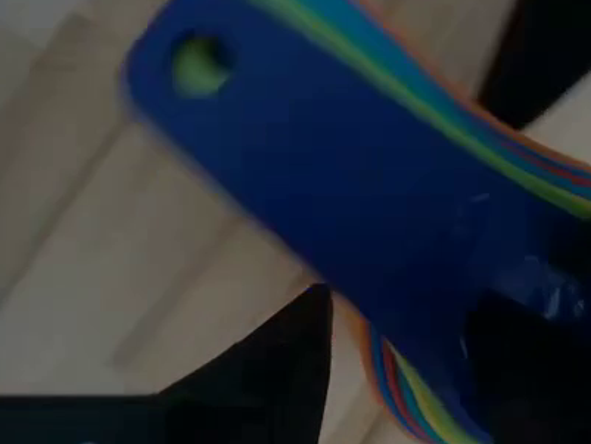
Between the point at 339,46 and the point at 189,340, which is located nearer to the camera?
the point at 339,46

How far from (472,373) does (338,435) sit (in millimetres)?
100

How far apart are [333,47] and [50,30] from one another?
90mm

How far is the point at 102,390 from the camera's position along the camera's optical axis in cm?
15.0

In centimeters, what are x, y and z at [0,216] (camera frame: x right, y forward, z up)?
(-7.6, 13.6, 0.1)

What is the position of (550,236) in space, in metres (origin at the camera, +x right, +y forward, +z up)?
(0.051, 0.090, -0.003)

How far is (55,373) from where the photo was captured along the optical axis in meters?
0.146

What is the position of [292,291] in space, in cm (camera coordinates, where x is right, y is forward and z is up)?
(0.0, 16.2, -2.3)

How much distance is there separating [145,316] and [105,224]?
0.030 metres

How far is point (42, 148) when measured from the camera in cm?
13.6

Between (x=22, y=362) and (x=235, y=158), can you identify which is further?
(x=22, y=362)

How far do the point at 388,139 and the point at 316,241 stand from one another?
0.021m

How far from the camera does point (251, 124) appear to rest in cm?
7.9

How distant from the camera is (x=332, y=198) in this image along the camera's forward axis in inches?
3.21

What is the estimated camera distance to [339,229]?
8.3 centimetres

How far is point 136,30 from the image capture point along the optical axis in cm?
13.7

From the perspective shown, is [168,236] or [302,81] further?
[168,236]

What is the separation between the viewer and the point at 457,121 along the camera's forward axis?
8.2cm

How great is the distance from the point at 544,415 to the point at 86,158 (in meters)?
0.127

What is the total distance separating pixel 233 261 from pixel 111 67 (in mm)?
65

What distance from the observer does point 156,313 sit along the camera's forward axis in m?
0.151
